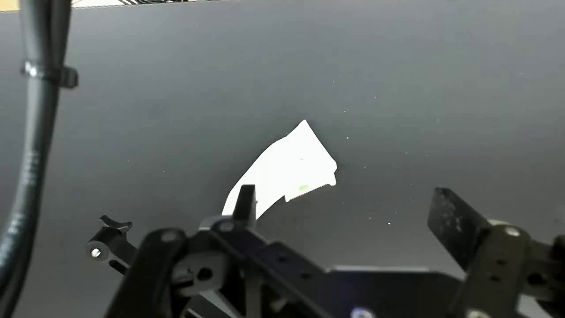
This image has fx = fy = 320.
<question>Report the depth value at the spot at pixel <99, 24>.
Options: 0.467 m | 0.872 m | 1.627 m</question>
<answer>0.467 m</answer>
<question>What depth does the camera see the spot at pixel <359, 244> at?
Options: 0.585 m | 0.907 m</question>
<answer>0.585 m</answer>
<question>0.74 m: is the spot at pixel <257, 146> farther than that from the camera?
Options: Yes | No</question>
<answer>No</answer>
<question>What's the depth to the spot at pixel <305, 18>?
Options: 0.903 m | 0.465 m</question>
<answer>0.465 m</answer>
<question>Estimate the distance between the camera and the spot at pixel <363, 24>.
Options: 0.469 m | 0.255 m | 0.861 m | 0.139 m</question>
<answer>0.469 m</answer>
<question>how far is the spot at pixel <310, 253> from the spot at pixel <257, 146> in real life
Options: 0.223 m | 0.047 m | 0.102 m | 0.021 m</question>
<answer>0.223 m</answer>
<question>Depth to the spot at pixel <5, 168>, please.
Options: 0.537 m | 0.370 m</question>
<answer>0.537 m</answer>
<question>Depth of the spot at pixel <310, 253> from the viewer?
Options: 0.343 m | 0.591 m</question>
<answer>0.591 m</answer>
